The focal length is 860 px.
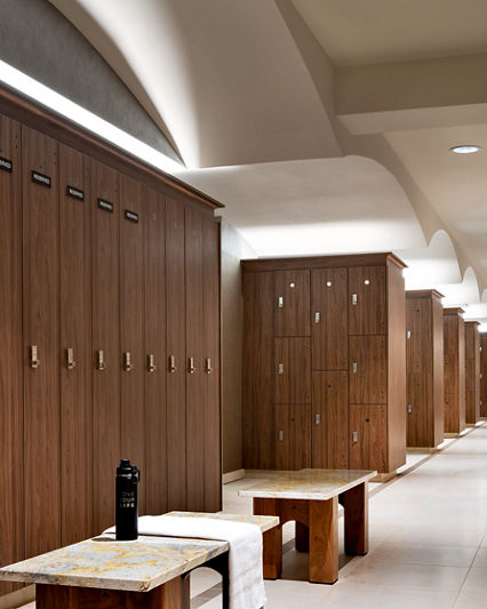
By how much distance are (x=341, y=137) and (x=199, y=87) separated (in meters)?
1.16

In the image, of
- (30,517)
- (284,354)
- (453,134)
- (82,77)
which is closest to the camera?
(30,517)

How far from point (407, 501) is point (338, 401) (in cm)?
260

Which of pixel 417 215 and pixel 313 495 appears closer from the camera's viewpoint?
pixel 313 495

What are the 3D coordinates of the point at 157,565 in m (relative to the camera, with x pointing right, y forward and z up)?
(-0.31, 3.06, -0.93)

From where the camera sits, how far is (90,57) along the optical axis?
582 centimetres

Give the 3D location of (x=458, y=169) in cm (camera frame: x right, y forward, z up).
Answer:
(235, 937, 147)

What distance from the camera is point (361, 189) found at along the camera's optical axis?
8.01 metres

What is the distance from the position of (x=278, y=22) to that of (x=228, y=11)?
0.32m

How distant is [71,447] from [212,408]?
251cm

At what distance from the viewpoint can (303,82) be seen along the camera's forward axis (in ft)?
19.6

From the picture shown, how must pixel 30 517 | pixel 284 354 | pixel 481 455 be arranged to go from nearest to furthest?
pixel 30 517 < pixel 284 354 < pixel 481 455

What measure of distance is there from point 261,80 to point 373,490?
5.36 m

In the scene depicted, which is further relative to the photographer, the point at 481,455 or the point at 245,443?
the point at 481,455

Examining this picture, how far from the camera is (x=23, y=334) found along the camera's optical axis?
484 cm

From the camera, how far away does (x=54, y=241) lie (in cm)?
520

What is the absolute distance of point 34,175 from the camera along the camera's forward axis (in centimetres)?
502

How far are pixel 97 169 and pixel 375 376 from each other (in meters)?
6.17

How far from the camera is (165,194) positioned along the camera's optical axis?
22.5ft

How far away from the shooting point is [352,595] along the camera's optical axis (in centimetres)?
490

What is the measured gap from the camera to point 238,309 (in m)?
11.5

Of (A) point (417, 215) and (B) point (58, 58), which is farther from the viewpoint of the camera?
(A) point (417, 215)

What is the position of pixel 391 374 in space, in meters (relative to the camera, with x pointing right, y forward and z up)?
(1.93, 11.15, -0.91)
